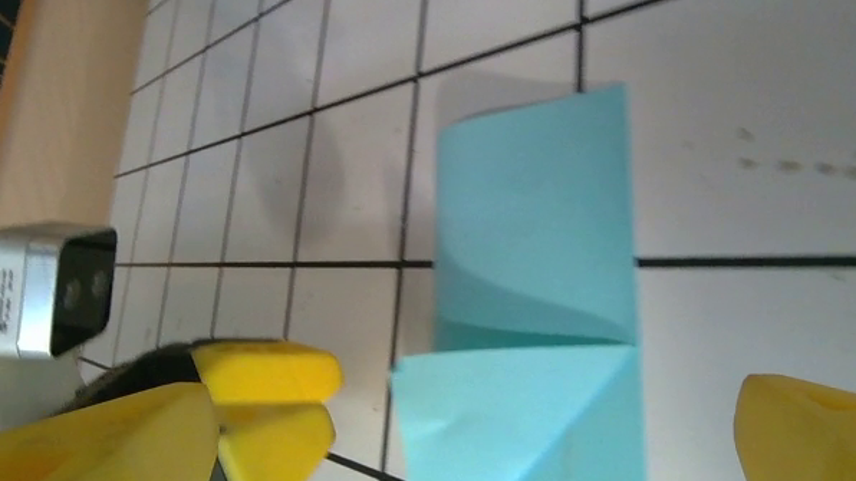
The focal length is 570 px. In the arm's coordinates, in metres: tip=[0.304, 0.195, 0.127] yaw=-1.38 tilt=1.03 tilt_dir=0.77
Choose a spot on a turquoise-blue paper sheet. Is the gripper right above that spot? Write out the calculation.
Turquoise-blue paper sheet: pixel (522, 428)
Where the gripper would land: (723, 400)
Error right in the image ~ -0.077 m
Error up in the image ~ -0.011 m
Image right, in the arm's axes = (cos(yaw), sin(yaw)) = (cos(-1.38), sin(-1.38)) = (0.190, -0.982)
Image up, in the arm's axes = (-sin(yaw), cos(yaw)) = (0.982, 0.190)
Move = error right * image right + error up * image up = -0.077 * (0.190, -0.982) + (-0.011) * (0.982, 0.190) = (-0.025, 0.074) m
Goal = tip + move = (0.304, 0.195) + (-0.025, 0.074) = (0.279, 0.269) m
Length of the move = sqrt((-0.025)**2 + 0.074**2) = 0.078 m
Lined up (within 0.02 m)? 0.078 >= 0.02, so no
